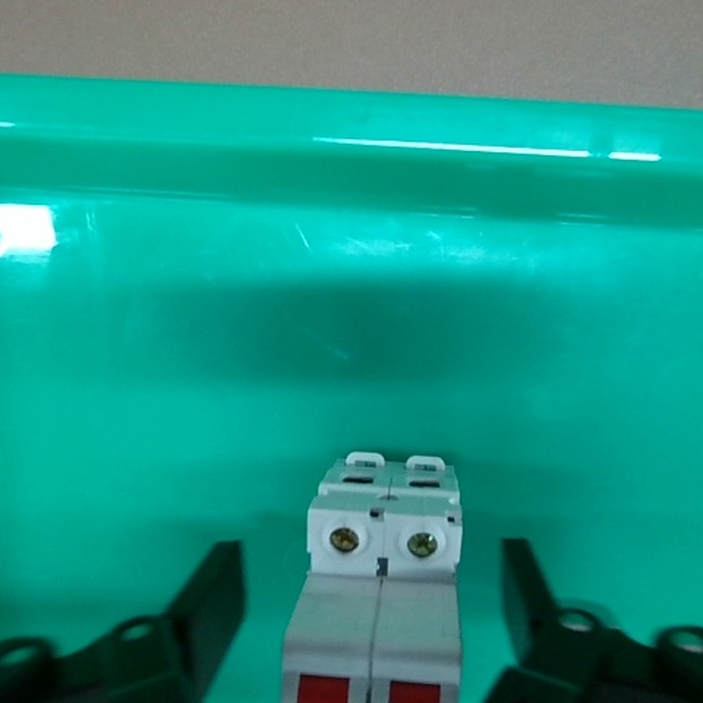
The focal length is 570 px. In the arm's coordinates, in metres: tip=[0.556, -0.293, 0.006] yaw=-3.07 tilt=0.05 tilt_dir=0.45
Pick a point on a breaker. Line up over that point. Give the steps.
Breaker: pixel (381, 586)
Spot straight below the gripper: (371, 560)
Offset right in the image: about 0.006 m
Offset up in the image: about 0.009 m, after correcting for the viewing angle (in raw pixels, the point is below the landing spot)
Image right, in the arm's axes = (cos(yaw), sin(yaw)) = (cos(-3.07), sin(-3.07)) = (-0.997, -0.072)
Image up, in the arm's axes = (-sin(yaw), cos(yaw)) = (0.072, -0.997)
Move = offset right * image right + offset up * image up = 0.006 * (-0.997, -0.072) + 0.009 * (0.072, -0.997) = (-0.005, -0.009) m
Target = tip + move = (0.556, -0.293) + (-0.005, -0.009) = (0.551, -0.302) m
Length of the move = sqrt((-0.005)^2 + (-0.009)^2) = 0.010 m
Lined up already (within 0.02 m)? 0.010 < 0.02, so yes
